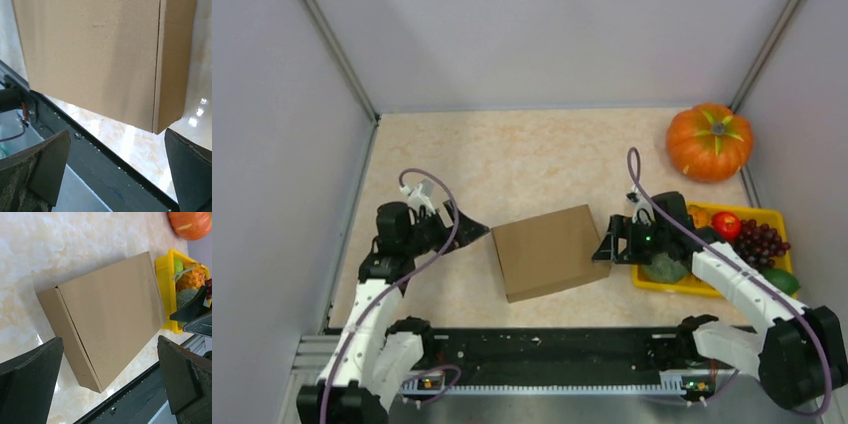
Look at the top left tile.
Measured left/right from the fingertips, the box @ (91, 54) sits 3 cm to the left.
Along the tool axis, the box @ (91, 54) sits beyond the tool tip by 8 cm.
